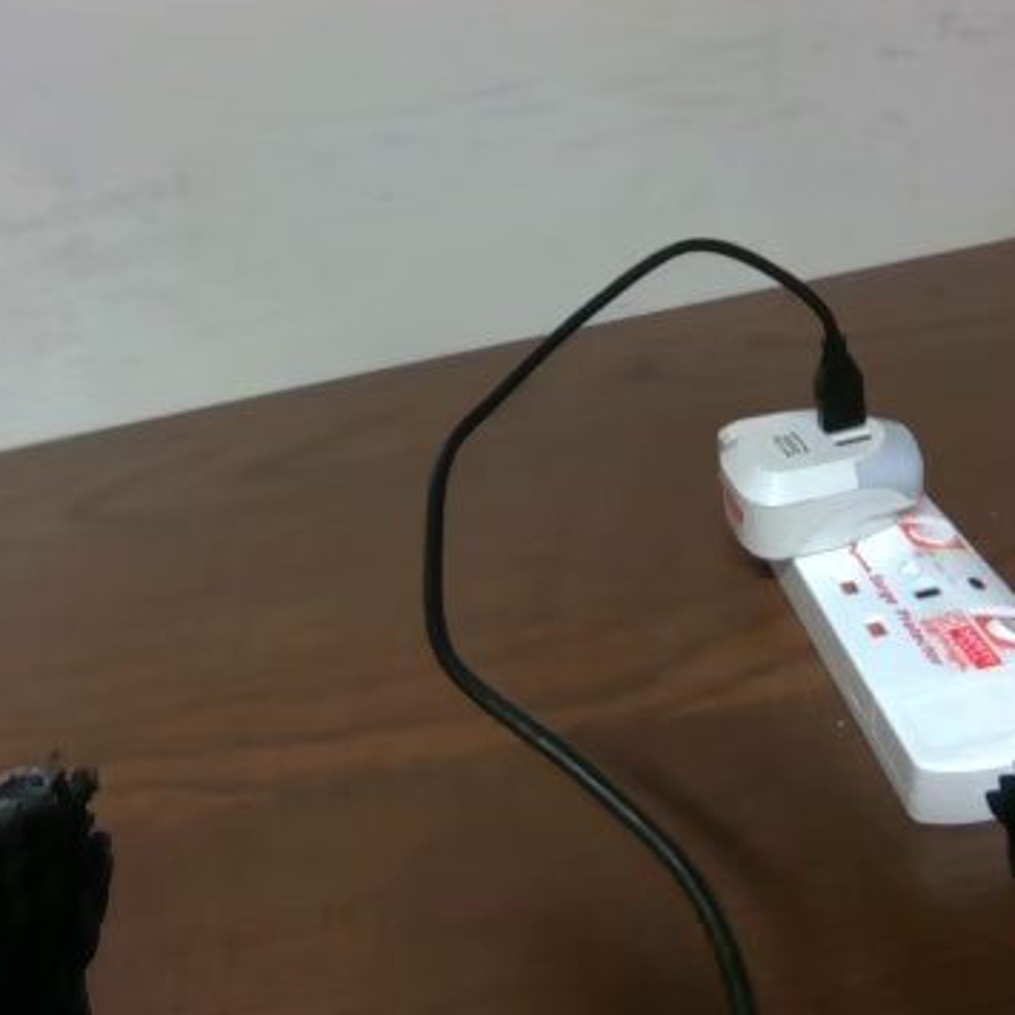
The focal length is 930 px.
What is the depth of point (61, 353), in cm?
58.5
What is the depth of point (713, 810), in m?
0.28
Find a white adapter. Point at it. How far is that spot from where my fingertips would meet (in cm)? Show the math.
Where the fingertips would meet: pixel (521, 837), depth: about 9.5 cm
White adapter: pixel (822, 487), depth: about 32.4 cm
Ahead = object depth - fingertip depth = 32.4 - 9.5 = 22.9 cm
Right of the fingertips: about 10.5 cm
Down from the fingertips: about -3.8 cm
Total distance = sqrt(ahead^2 + right^2 + down^2) = sqrt(22.9^2 + 10.5^2 + (-3.8)^2) = 25.5 cm
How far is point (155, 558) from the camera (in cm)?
47.0
